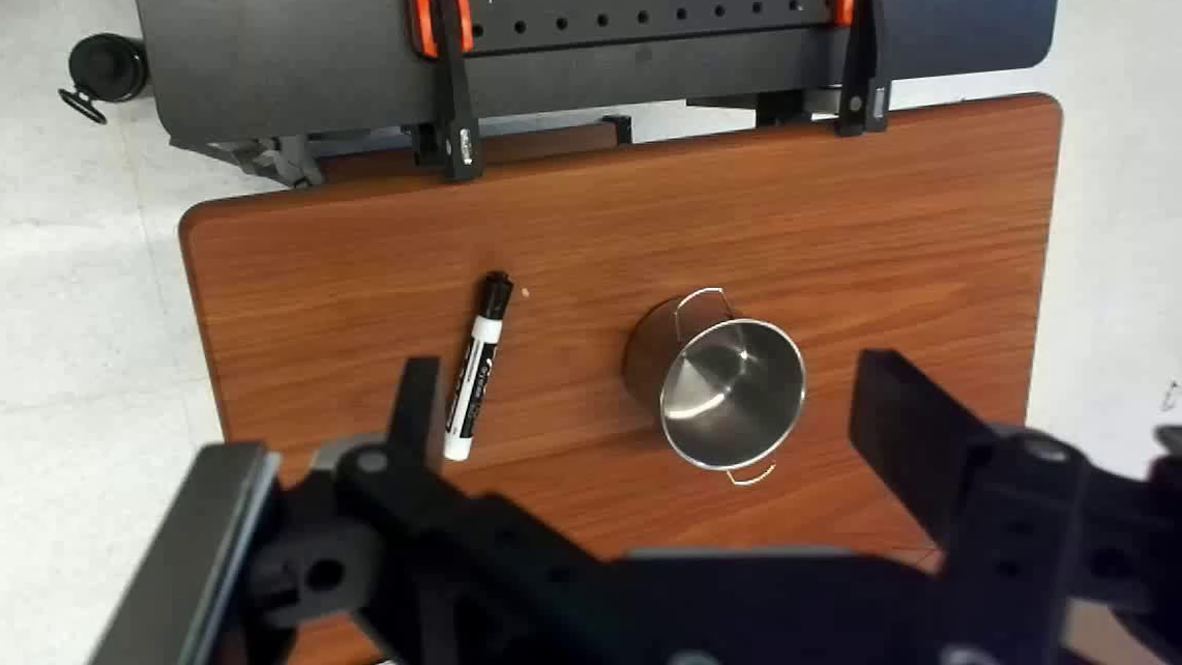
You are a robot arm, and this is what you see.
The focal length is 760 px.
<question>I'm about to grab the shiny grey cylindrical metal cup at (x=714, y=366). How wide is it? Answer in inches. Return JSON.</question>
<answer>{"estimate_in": 4.9}</answer>
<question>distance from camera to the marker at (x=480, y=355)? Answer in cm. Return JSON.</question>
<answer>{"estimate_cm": 47.5}</answer>
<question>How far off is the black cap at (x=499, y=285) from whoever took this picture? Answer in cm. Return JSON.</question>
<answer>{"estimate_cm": 46.2}</answer>
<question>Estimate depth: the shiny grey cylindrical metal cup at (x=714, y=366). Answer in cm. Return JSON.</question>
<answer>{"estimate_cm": 52.7}</answer>
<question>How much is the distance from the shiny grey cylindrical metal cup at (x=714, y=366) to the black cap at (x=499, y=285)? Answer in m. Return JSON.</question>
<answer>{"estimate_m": 0.170}</answer>
